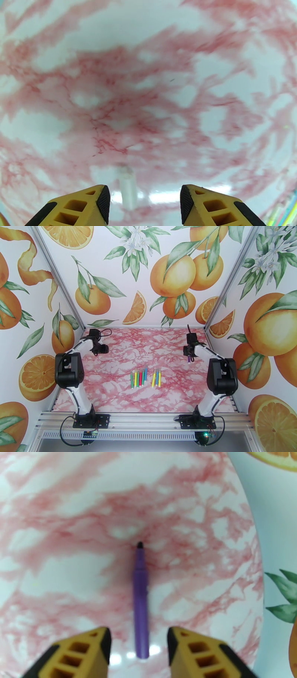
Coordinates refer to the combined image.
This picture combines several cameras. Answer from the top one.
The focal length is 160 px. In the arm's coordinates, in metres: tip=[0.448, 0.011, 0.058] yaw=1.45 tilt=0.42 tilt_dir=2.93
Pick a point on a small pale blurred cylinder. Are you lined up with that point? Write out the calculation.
Small pale blurred cylinder: at (127, 185)
Going straight down, the gripper lands at: (145, 165)
Error right in the picture ≈ -0.017 m
Error up in the picture ≈ -0.022 m
Picture right, in the arm's axes = (cos(yaw), sin(yaw)) = (cos(1.45), sin(1.45)) = (0.121, 0.993)
Picture up, in the arm's axes = (-sin(yaw), cos(yaw)) = (-0.993, 0.121)
Move = error right × picture right + error up × picture up = -0.017 × (0.121, 0.993) + (-0.022) × (-0.993, 0.121) = (0.020, -0.020) m
Target = tip + move = (0.448, 0.011) + (0.020, -0.020) = (0.468, -0.009) m
Length of the move = √(0.020² + (-0.020)²) = 0.028 m
Lined up (within 0.02 m)? 0.028 ≥ 0.02, so no
